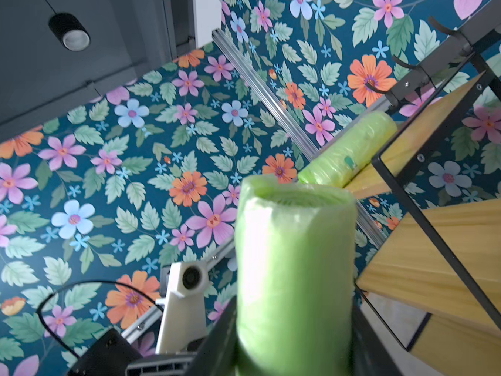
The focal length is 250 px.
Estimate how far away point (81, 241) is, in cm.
59.3
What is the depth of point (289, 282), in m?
0.065
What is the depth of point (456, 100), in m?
0.283
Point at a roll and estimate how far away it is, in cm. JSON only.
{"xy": [293, 277], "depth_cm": 6.5}
